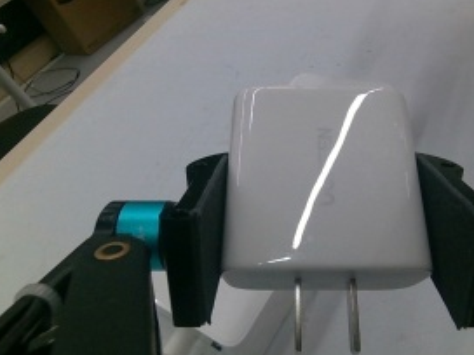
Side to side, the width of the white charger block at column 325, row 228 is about 1.9 inches.
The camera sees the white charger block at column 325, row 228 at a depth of 3.5 inches.
